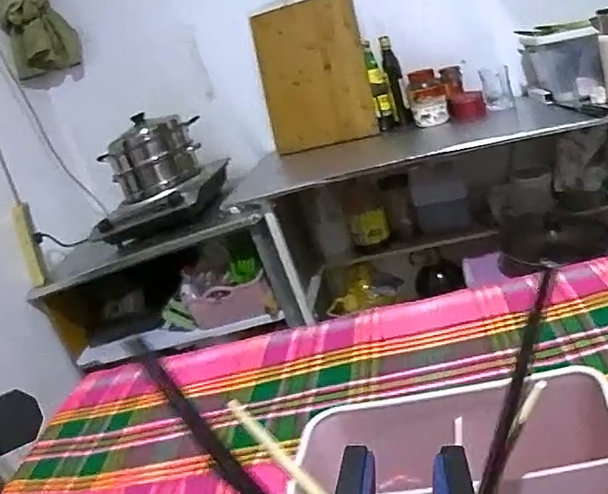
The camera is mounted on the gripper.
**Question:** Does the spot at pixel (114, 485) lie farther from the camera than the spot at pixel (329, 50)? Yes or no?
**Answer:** no

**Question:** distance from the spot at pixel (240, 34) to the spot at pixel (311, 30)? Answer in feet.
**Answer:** approximately 0.8 feet

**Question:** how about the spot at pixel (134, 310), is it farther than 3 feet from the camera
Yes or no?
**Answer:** yes

